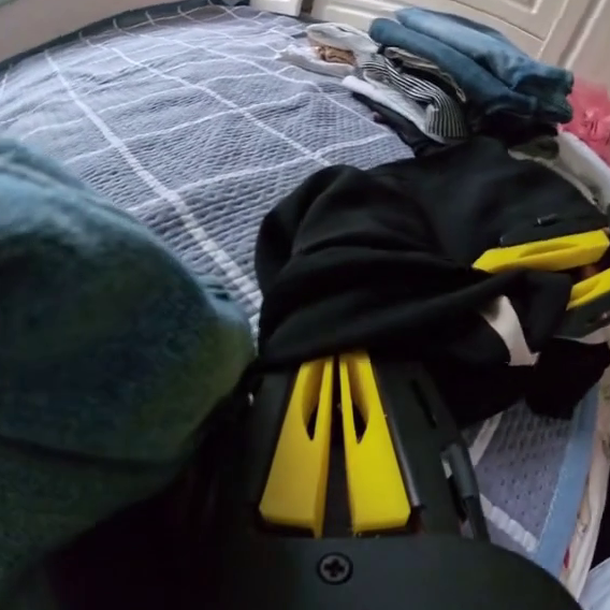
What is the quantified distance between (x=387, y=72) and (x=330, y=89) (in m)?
0.132

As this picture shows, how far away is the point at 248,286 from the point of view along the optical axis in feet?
0.717

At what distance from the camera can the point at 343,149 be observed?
37.8 cm

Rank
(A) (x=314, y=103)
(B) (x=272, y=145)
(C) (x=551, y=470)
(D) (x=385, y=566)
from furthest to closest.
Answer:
(A) (x=314, y=103), (B) (x=272, y=145), (C) (x=551, y=470), (D) (x=385, y=566)

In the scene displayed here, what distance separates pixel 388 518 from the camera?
0.180ft

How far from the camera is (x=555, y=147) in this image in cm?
41.5

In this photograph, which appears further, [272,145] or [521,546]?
[272,145]

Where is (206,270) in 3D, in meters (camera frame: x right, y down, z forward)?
(-0.073, -0.026, 0.221)

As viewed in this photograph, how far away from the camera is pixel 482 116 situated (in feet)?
1.028

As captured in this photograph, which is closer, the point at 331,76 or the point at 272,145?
the point at 272,145

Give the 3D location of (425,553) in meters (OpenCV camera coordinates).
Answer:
(0.022, 0.046, 0.041)

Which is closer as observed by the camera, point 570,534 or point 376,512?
point 376,512

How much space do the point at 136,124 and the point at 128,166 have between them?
0.428ft

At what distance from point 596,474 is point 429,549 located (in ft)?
1.011

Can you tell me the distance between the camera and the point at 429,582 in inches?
1.43

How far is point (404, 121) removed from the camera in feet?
1.370

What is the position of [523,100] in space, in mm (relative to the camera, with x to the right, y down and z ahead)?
(260, -267, 266)

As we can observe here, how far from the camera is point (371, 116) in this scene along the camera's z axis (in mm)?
473

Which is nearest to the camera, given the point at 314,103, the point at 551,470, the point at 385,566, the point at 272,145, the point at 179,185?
the point at 385,566

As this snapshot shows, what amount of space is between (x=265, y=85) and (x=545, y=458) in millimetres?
674

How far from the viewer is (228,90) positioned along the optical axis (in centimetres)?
45.6

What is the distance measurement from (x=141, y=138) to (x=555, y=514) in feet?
1.889

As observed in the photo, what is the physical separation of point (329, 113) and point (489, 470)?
1.728ft
